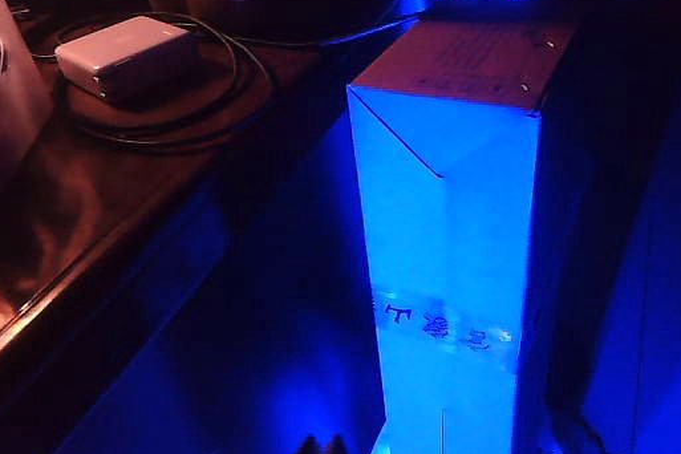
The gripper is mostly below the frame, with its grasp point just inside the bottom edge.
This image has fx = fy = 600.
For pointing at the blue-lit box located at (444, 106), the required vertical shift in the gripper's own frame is down.
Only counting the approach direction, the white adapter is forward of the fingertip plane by 35.8cm.
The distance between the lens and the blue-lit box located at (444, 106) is 33.3cm.
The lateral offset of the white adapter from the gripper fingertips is 17.2cm to the left.
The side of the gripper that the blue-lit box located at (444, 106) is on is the right.
